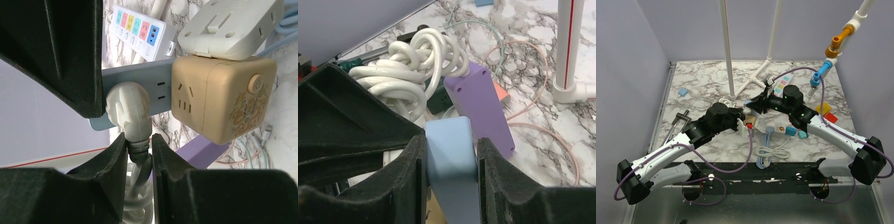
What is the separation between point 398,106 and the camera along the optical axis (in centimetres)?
20.1

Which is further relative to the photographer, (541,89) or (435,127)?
(541,89)

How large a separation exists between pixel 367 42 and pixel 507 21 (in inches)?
13.48

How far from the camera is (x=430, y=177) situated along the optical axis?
0.134 metres

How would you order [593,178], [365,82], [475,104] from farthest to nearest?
[593,178]
[475,104]
[365,82]

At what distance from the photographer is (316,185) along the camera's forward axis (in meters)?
0.166

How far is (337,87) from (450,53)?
0.103 meters

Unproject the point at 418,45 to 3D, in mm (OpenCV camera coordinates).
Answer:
(-26, -61, 234)

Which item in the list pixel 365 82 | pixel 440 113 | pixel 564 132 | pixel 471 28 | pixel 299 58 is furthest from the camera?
pixel 471 28

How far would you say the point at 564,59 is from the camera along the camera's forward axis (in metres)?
0.306

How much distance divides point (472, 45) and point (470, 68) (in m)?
0.282

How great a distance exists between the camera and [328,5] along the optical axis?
0.601 m

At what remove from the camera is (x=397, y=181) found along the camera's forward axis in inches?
3.36

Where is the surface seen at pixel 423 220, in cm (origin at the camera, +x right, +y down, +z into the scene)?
(-1.1, 5.3, 12.5)

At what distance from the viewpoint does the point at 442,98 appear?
44.2 cm

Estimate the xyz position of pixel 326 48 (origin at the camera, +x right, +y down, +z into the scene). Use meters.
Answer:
(-0.310, -0.162, 0.671)

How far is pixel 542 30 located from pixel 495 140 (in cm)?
28.3

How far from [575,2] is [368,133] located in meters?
0.224

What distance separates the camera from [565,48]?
0.287m

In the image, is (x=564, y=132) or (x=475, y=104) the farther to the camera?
(x=564, y=132)

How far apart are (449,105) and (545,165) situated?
0.190m

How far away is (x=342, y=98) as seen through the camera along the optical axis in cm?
17.4

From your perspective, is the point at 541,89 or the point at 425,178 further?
the point at 541,89
